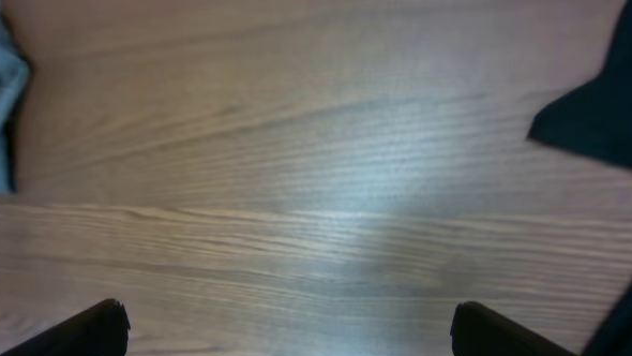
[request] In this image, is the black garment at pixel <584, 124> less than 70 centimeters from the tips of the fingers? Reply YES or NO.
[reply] YES.
